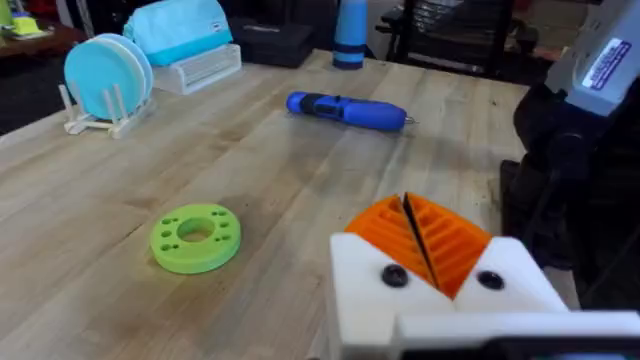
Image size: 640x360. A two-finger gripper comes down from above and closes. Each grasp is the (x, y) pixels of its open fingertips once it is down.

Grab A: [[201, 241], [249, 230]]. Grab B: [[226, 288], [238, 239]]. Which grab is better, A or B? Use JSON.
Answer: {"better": "A", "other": "finger_hits_object"}

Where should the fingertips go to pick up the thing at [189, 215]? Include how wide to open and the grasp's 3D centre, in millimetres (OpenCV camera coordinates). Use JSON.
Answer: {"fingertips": [[199, 235], [233, 275]], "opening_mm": 71, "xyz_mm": [-105, 73, 374]}

